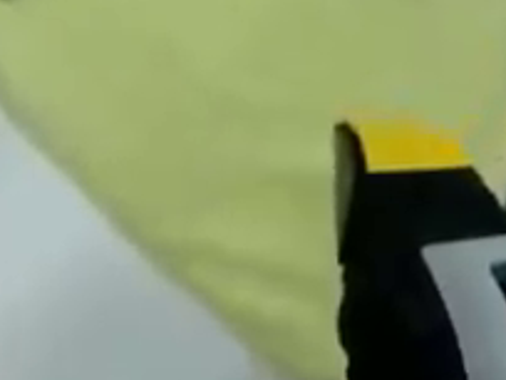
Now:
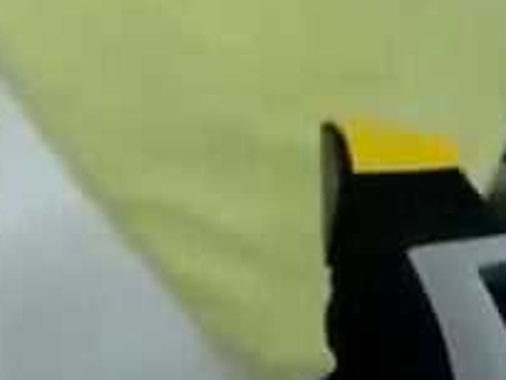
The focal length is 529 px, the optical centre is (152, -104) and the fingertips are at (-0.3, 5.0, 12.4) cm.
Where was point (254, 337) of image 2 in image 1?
[293, 351]
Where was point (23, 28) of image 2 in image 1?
[54, 96]
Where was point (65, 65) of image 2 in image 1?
[96, 126]
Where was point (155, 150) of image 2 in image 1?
[187, 193]
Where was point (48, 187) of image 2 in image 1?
[94, 240]
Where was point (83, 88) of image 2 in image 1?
[114, 144]
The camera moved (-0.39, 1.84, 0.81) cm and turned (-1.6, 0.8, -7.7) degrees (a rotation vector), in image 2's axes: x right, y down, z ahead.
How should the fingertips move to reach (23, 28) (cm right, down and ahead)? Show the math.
Same point in image 1: (54, 96)
Lens distortion: too large to triangulate
Estimated depth ~ 20.3 cm
Right of the camera ~ -5.2 cm
Down from the camera ~ 5.3 cm
From the fingertips = (right, down, depth) - fingertips = (-5.2, 5.3, 20.3) - (-0.3, 5.0, 12.4) = (-4.9, 0.3, 7.9) cm
Would closing now pinch that exact spot? no
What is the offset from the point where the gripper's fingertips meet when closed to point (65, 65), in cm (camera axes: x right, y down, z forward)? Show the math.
Same point in image 1: (96, 126)
Lens distortion: too large to triangulate
Estimated depth ~ 19.4 cm
Right of the camera ~ -3.3 cm
Down from the camera ~ 6.5 cm
From the fingertips = (right, down, depth) - fingertips = (-3.3, 6.5, 19.4) - (-0.3, 5.0, 12.4) = (-3.0, 1.5, 7.0) cm
Would closing now pinch that exact spot? no
